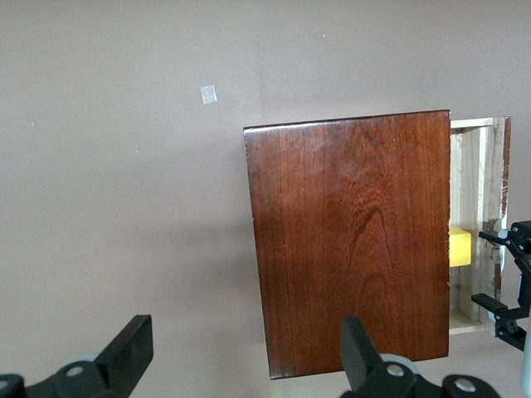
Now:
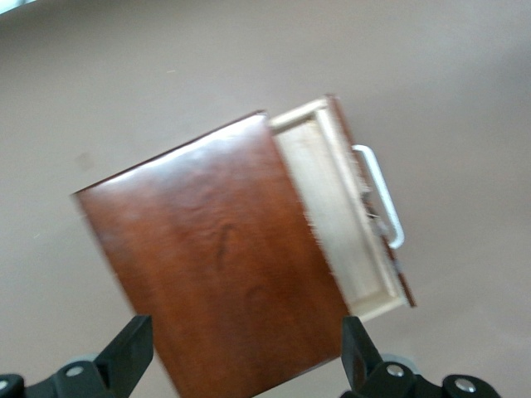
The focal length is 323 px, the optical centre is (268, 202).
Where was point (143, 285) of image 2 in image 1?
[276, 238]
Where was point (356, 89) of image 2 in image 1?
[485, 116]
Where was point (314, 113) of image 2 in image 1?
[474, 128]
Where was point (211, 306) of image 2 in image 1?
[330, 278]
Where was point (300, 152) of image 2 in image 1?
hidden
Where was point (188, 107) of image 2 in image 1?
[327, 77]
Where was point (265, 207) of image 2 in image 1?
[415, 202]
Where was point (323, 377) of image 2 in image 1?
hidden
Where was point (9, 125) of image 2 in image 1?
[148, 34]
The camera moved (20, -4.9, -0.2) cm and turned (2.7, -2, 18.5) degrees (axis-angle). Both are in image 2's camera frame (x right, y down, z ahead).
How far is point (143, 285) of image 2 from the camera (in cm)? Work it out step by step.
Same point in image 1: (276, 238)
Lens distortion: small
Corrected for the turn = (276, 238) rotated by (-2.7, 2, -18.5) degrees = (301, 247)
Shift in x = 301 - 143 = 158 px
Pixels from centre = 301 - 268 = 33 px
Depth = (focal length * move right - pixels from centre * move ahead) / shift = (323 * 20 - 33 * (-0.2)) / 158 = (6460 - (-6.6)) / 158 = 6466.6 / 158 = 40.9 cm
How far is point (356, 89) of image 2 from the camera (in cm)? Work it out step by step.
Same point in image 1: (485, 116)
Lens distortion: small
Corrected for the turn = (485, 116) rotated by (-2.7, 2, -18.5) degrees = (461, 64)
Shift in x = 461 - 356 = 105 px
Pixels from centre = 461 - 268 = 193 px
Depth = (focal length * move right - pixels from centre * move ahead) / shift = (323 * 20 - 193 * (-0.2)) / 105 = (6460 - (-38.6)) / 105 = 6498.6 / 105 = 61.9 cm
